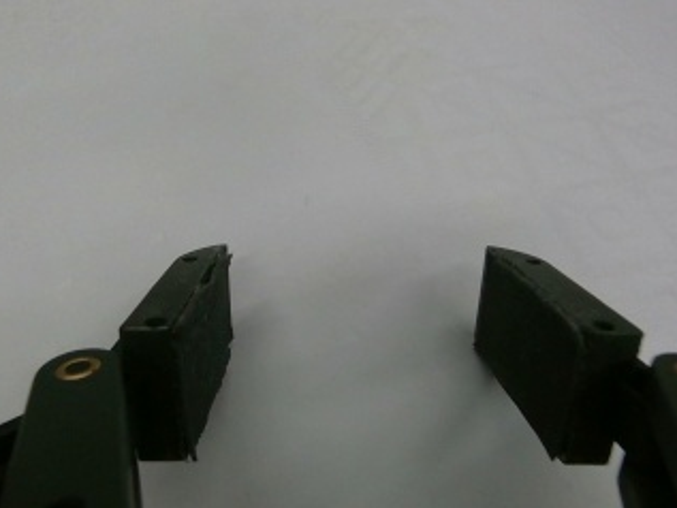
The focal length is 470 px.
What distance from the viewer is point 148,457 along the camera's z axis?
0.229 ft

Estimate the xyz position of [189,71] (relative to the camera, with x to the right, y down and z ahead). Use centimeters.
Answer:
(-5.3, -6.4, 16.0)

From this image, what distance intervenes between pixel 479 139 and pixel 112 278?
11.6 centimetres

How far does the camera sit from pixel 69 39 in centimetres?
16.7

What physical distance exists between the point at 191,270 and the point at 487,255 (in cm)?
5.8

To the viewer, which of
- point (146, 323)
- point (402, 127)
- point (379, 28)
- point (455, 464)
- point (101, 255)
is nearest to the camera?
point (146, 323)

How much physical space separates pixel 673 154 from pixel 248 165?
0.424 ft

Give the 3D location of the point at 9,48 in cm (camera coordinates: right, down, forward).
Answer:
(-12.3, -7.7, 16.4)

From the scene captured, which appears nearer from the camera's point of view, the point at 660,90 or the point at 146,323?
the point at 146,323

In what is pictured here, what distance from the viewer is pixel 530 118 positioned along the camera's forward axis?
153mm

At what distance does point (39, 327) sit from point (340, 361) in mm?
76

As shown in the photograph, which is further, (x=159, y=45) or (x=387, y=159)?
(x=159, y=45)

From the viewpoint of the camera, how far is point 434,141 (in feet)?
0.480

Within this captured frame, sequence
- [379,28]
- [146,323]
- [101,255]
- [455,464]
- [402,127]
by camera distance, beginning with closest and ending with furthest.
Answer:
[146,323] < [455,464] < [101,255] < [402,127] < [379,28]

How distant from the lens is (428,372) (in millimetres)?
110

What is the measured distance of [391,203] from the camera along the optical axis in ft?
0.440

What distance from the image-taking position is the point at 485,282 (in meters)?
0.094

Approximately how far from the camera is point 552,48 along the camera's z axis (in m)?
0.171

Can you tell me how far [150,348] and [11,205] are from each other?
9.9 cm

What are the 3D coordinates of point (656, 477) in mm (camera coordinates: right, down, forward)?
(40, 28, 60)

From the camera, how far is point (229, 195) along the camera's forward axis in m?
0.134

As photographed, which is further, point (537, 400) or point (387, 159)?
point (387, 159)

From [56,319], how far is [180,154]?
59 millimetres
